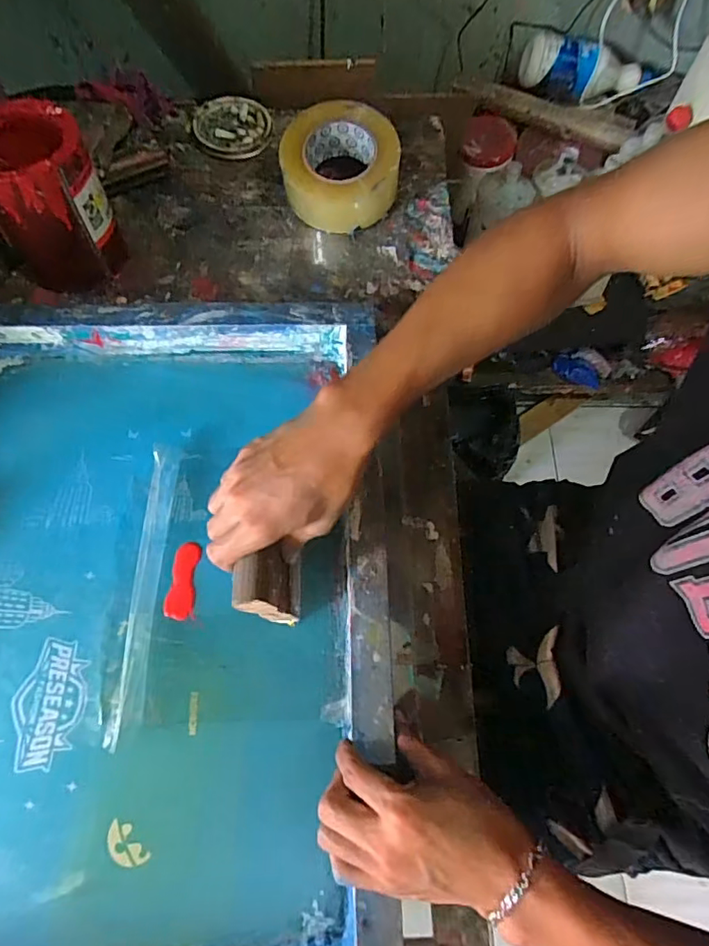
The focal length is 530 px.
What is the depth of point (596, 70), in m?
0.846
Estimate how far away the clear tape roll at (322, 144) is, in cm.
61.1
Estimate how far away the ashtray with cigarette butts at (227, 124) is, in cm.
68.4
